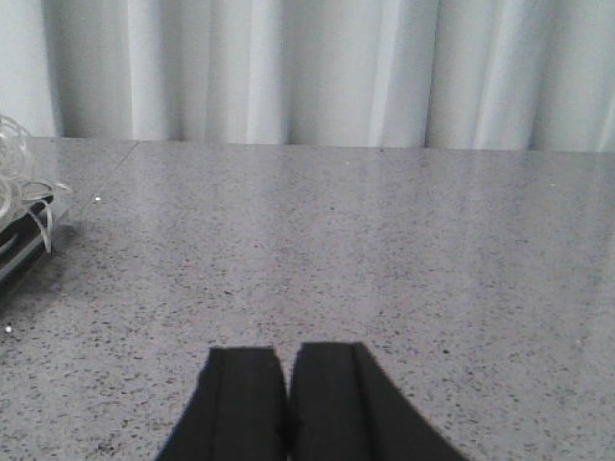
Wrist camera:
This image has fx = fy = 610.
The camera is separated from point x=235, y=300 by 13.8 inches.
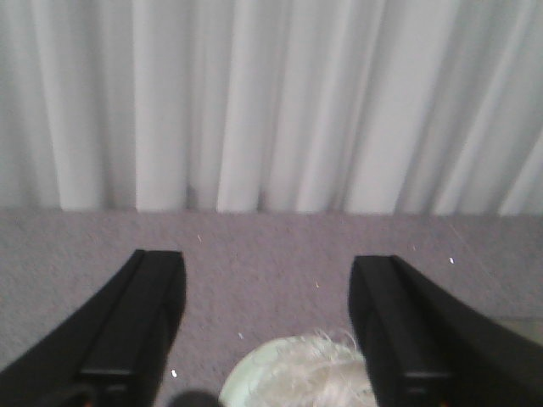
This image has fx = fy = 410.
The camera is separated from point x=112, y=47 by 23.1 inches.
